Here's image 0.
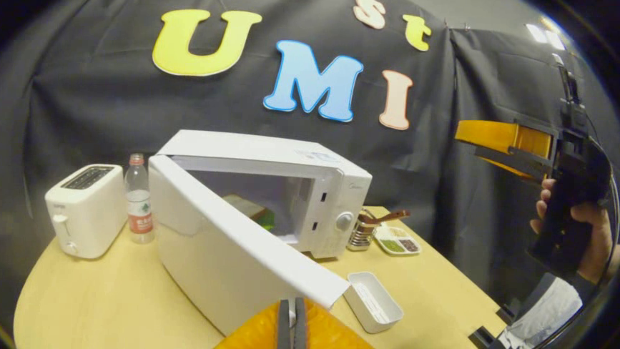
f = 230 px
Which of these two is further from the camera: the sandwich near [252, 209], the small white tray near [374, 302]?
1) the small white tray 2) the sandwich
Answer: 2
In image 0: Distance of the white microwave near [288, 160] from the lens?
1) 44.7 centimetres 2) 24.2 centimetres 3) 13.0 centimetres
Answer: 1
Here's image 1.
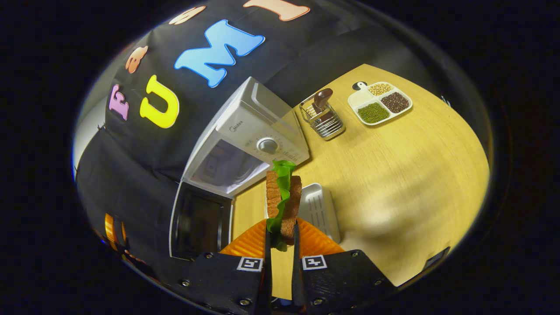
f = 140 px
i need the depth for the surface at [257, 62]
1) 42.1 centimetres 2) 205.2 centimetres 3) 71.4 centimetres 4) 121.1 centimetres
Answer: 1
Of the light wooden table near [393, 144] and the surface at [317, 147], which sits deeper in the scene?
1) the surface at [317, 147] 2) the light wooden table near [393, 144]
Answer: 1
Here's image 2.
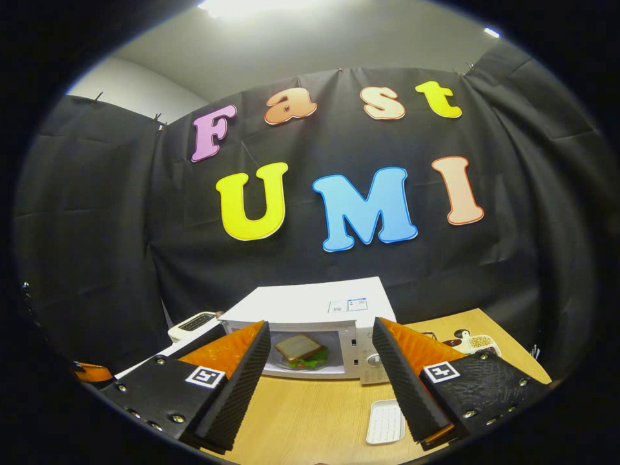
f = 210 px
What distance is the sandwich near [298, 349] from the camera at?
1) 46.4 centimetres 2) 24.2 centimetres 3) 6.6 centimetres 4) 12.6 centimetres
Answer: 1
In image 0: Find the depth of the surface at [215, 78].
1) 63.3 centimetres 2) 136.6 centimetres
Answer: 1
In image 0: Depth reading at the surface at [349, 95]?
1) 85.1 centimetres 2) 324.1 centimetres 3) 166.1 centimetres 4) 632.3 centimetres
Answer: 1
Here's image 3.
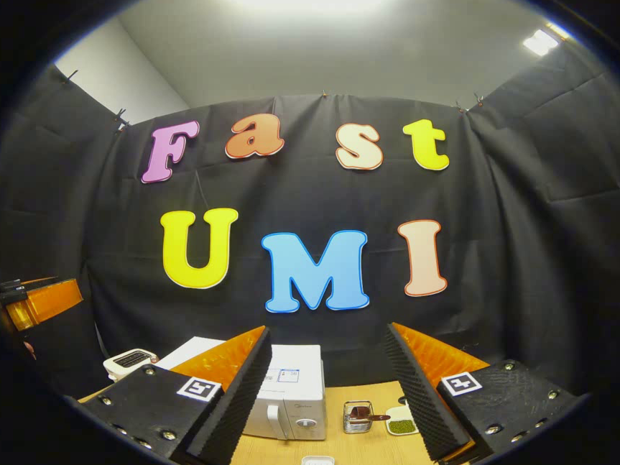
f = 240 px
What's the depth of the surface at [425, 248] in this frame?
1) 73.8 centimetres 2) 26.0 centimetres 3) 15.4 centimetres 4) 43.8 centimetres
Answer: 1
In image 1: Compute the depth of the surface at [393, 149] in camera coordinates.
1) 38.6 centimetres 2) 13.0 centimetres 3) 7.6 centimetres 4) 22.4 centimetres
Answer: 4
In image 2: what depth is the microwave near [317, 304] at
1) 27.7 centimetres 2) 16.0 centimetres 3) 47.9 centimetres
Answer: 3
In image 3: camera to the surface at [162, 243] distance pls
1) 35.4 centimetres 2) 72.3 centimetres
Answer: 2
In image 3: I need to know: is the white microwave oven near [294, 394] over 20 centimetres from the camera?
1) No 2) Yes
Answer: 2
